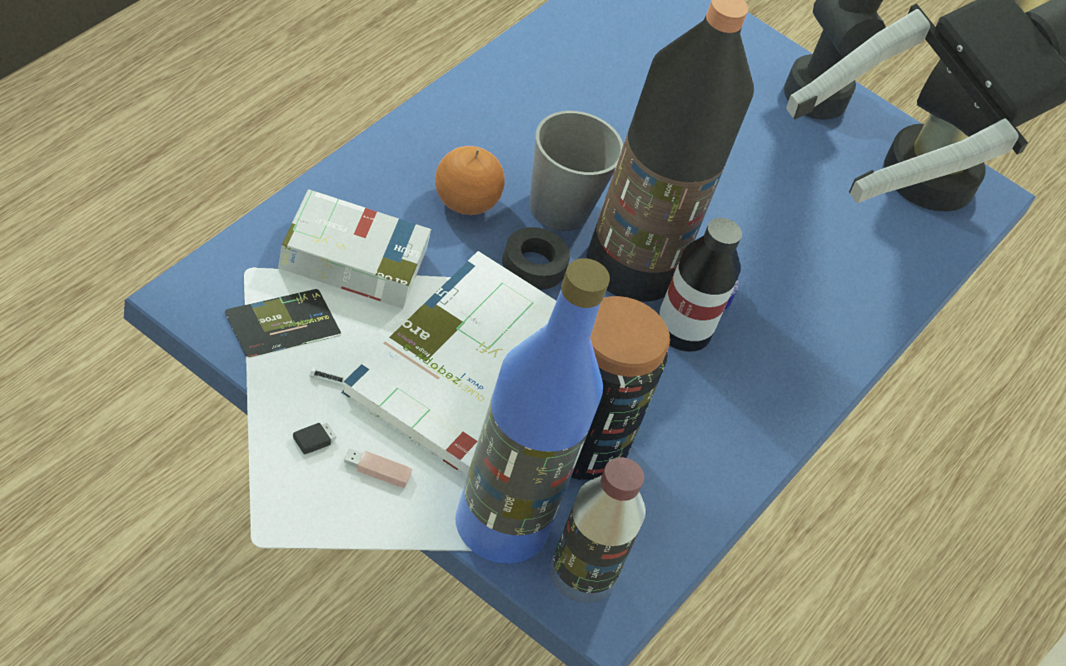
[request] I'd like the distance from the camera to the book at pixel 450,359. Measure in m. Answer in a sentence.
[reply] From the lens, the book at pixel 450,359 is about 1.54 m away.
[request] farther from camera: the cup at pixel 576,151 or the plug at pixel 379,467? Answer in a sentence.
[reply] As for the cup at pixel 576,151 and the plug at pixel 379,467, the farther away is the cup.
[request] Find the real distance, not the image one, between the book at pixel 450,359 and the point at 683,537. Measure in m. Answer in a sentence.
[reply] Going straight from the book at pixel 450,359 to the point at 683,537 covers 0.25 m.
[request] Is the separation between the point at 839,359 and the camera under 2.2 m?
[reply] Yes.
[request] Of the point at 683,537 and the point at 371,108, which sits deeper in the scene? Answer in a sentence.
[reply] Of the point at 683,537 and the point at 371,108, the camera is farther from the point at 371,108.
[request] Estimate the true distance between the plug at pixel 379,467 and the cup at pixel 576,151. Measure in m. Answer in a sentence.
[reply] The cup at pixel 576,151 lies at a distance from the plug at pixel 379,467 of about 0.39 m.
